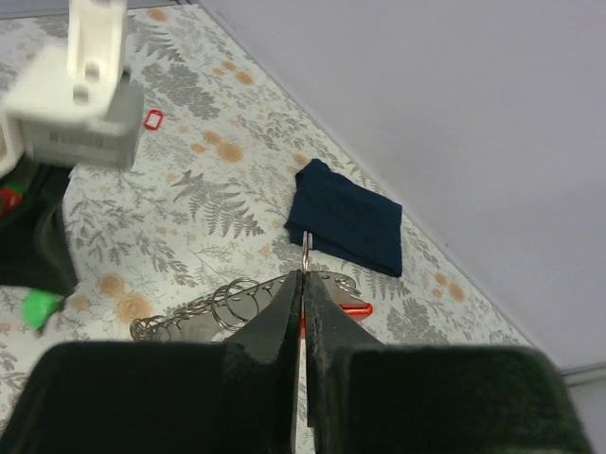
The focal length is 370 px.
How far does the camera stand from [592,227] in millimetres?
602

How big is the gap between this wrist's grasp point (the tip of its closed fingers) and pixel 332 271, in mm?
465

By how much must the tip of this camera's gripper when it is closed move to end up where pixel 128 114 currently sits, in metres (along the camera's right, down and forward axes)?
(-0.075, -0.068, 0.008)

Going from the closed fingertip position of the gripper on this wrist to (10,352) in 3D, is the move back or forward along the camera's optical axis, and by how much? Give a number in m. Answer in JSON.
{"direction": "forward", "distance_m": 0.222}

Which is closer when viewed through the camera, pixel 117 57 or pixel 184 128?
pixel 117 57

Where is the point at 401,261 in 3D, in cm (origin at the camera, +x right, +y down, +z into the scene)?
(17.0, 5.4, 66.5)

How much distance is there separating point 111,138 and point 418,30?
608 mm

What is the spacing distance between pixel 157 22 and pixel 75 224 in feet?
1.617

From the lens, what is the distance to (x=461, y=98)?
0.624 m

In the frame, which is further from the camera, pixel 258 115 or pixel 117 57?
pixel 258 115

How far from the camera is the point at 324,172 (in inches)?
26.33

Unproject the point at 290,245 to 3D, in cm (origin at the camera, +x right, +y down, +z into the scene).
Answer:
(-2.6, 2.3, 59.9)

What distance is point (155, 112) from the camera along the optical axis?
61.3 cm

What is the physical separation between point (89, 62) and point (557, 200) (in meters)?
0.687

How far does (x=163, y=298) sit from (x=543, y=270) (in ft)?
2.165

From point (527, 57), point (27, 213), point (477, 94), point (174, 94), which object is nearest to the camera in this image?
point (27, 213)

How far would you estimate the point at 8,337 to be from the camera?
377 millimetres

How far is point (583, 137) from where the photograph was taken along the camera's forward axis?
0.550 metres

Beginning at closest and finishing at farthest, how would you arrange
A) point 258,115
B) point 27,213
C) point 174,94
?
point 27,213, point 174,94, point 258,115

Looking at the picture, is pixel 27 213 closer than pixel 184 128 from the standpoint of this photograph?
Yes

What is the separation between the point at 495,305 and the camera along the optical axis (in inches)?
29.78

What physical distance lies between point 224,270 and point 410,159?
1.418 ft

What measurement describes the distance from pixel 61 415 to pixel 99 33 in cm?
17.5

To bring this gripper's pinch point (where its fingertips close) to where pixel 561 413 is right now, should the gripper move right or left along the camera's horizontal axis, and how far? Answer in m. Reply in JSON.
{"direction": "right", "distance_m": 0.022}

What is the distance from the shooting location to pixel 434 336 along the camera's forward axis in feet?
2.093

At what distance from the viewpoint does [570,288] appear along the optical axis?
0.671 m

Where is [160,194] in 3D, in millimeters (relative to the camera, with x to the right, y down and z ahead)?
(-213, -54, 540)
